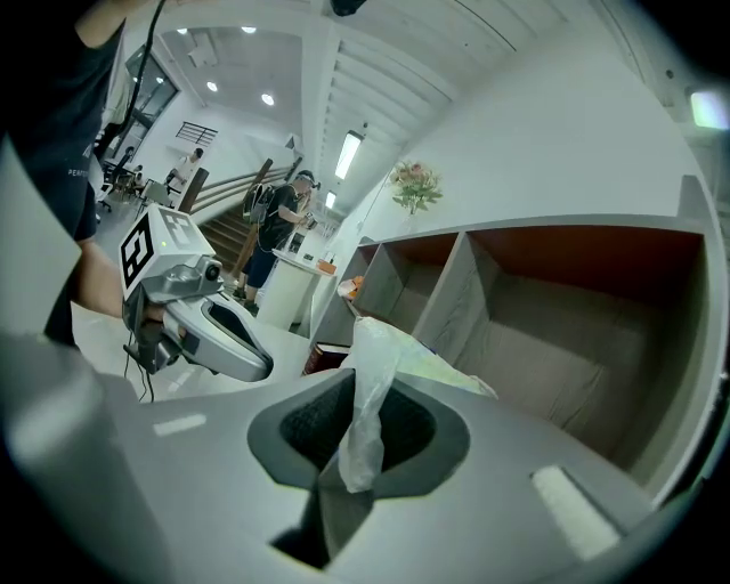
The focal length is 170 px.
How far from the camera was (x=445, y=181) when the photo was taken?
1.907 feet

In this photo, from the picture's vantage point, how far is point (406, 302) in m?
0.502

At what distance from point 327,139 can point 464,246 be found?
3.299 m

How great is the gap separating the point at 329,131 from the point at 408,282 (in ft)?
9.782

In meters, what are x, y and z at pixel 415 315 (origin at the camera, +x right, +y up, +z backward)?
(0.131, -0.074, -0.440)

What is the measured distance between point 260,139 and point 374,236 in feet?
15.207

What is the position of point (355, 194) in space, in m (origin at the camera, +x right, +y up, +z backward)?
(-0.250, 2.221, -3.815)

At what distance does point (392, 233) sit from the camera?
0.895m

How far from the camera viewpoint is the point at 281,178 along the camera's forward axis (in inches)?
183.99

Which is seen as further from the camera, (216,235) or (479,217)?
(216,235)

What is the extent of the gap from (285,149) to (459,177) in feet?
19.470

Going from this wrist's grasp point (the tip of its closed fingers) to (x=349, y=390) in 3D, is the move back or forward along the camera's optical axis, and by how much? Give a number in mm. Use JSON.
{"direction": "back", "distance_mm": 21}

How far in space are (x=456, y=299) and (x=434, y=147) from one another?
112.1 centimetres

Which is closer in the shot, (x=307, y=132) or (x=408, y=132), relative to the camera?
(x=408, y=132)

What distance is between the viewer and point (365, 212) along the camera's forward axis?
6.430 ft

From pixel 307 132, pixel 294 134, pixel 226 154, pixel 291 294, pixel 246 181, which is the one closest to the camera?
pixel 291 294

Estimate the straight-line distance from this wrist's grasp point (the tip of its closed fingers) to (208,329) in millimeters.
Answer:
125

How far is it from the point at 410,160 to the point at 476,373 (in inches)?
62.85

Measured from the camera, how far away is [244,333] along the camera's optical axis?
149mm

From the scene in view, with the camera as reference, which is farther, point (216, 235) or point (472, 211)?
point (216, 235)

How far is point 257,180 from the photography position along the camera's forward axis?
143.77 inches

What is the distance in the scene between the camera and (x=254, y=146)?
3.025 meters

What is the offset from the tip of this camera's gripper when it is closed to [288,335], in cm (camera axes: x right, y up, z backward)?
(-39.8, -20.0, -72.9)

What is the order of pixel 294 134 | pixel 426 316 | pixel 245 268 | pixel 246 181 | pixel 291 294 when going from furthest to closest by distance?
pixel 294 134 → pixel 246 181 → pixel 245 268 → pixel 291 294 → pixel 426 316

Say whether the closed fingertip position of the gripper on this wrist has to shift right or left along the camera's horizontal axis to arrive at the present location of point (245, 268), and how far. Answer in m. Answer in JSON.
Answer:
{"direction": "left", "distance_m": 1.289}

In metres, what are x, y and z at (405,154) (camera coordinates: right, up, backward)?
(0.409, 1.372, -1.496)

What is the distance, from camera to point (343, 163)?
2.250 m
